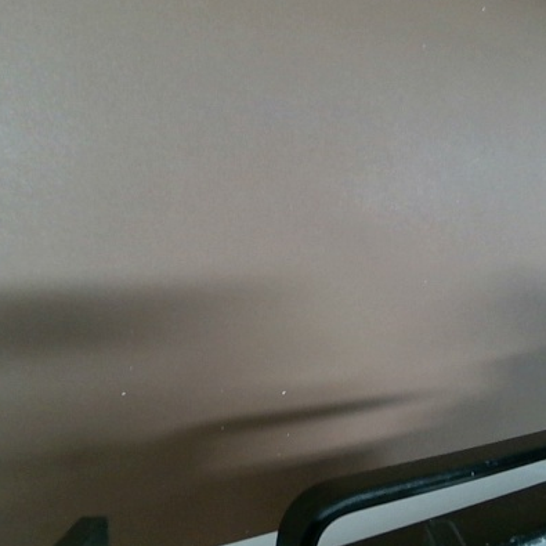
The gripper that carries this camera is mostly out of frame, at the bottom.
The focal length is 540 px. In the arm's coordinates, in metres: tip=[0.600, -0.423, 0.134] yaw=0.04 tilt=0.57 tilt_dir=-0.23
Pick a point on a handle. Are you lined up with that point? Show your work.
Handle: at (335, 498)
Spot straight below the gripper: (138, 395)
Error right in the picture: about 0.025 m
Error up in the picture: about 0.003 m
Picture right, in the arm's axes = (cos(yaw), sin(yaw)) = (cos(0.04), sin(0.04)) = (0.999, 0.040)
Picture up, in the arm's axes = (-sin(yaw), cos(yaw)) = (-0.040, 0.999)
Move = error right * picture right + error up * picture up = 0.025 * (0.999, 0.040) + 0.003 * (-0.040, 0.999) = (0.025, 0.004) m
Target = tip + move = (0.600, -0.423) + (0.025, 0.004) = (0.625, -0.419) m
Length of the move = sqrt(0.025^2 + 0.004^2) = 0.025 m
Lined up (within 0.02 m)? 0.025 >= 0.02, so no
